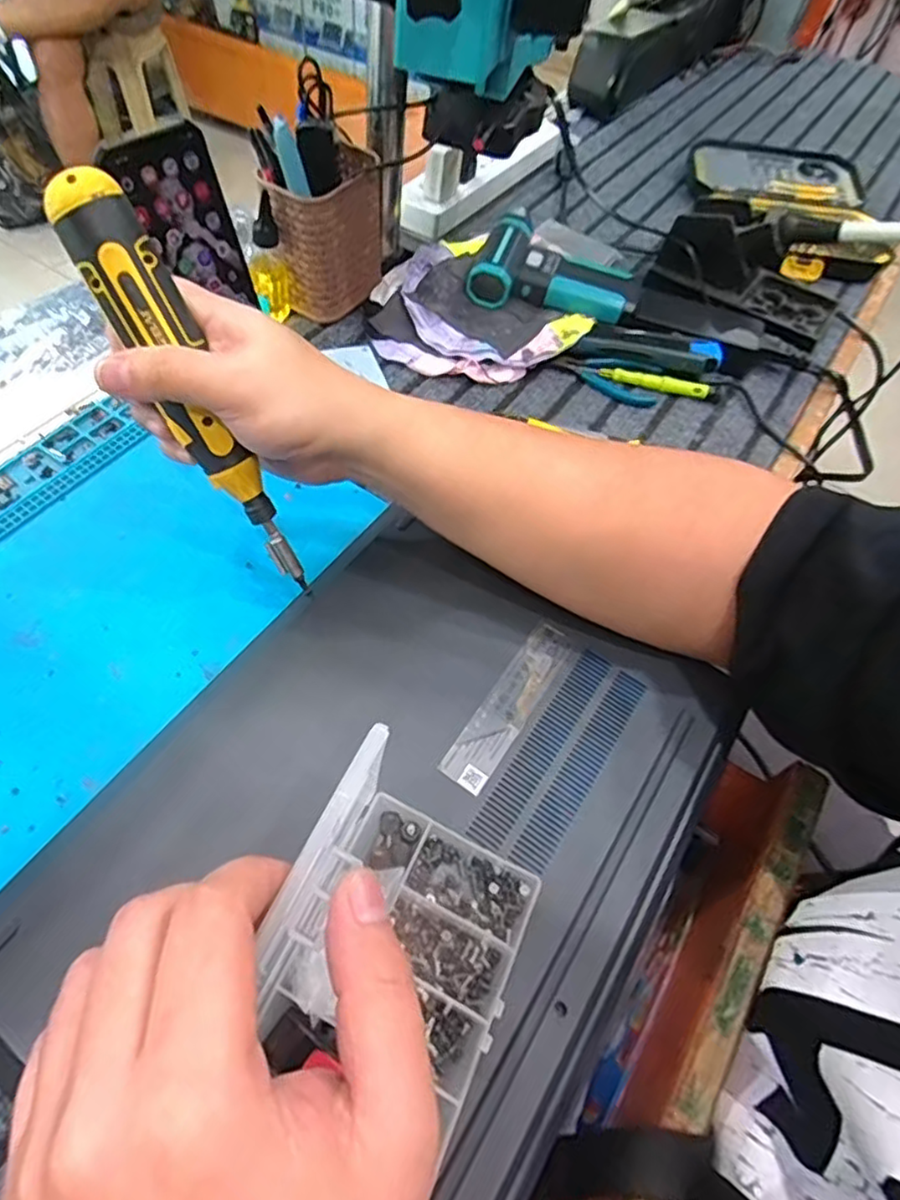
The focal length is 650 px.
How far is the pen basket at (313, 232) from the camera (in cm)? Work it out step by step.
Endpoints: (341, 139), (340, 320)
True size ≈ 15.1 cm
Size in pixels = √((341 - 340)² + (320 - 139)²) = 181 px
Distance from the camera = focal length × true size / size in pixels = 650 × 15.1 / 181 = 54.2 cm
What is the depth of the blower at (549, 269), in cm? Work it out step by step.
Endpoints: (480, 249), (619, 323)
True size ≈ 13.5 cm
Size in pixels = √((619 - 480)² + (323 - 249)²) = 157 px
Distance from the camera = focal length × true size / size in pixels = 650 × 13.5 / 157 = 55.9 cm
